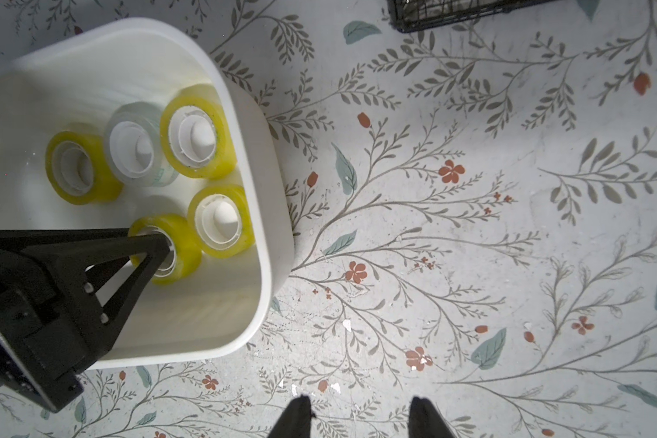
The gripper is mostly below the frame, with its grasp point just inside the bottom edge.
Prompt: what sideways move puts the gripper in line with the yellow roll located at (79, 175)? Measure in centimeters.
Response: left: 22.4 cm

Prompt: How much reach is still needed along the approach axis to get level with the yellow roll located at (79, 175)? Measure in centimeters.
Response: ~16.3 cm

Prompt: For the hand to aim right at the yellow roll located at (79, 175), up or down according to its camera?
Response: up

